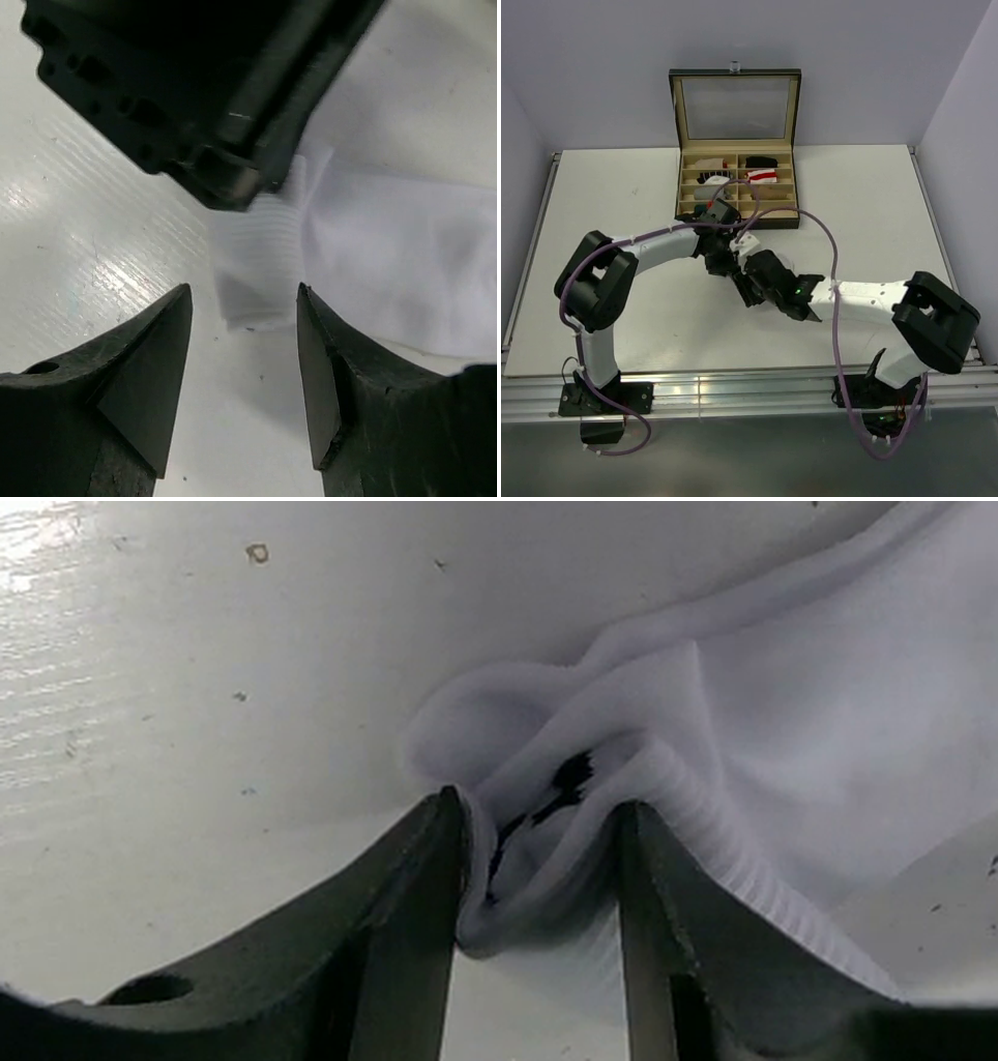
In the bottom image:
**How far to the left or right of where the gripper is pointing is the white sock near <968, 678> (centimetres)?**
right 7.8

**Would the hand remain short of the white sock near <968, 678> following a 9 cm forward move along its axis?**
Nope

